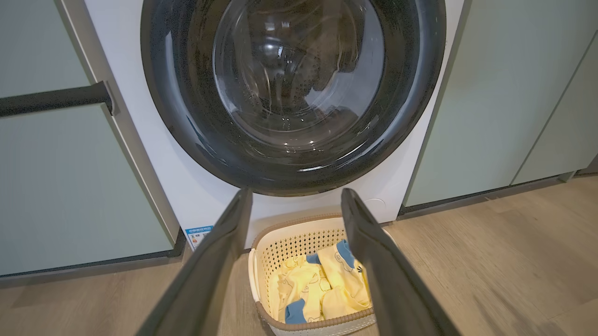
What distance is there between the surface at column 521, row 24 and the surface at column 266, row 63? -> 20.3 inches.
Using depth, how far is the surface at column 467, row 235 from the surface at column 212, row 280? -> 33.8 inches.
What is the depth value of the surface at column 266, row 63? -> 15.8 inches.
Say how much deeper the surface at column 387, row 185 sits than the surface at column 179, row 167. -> 6.3 inches.
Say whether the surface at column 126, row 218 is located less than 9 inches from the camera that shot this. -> No.
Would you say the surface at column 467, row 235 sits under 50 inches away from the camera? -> Yes.
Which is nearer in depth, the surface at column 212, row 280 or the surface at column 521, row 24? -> The surface at column 212, row 280.
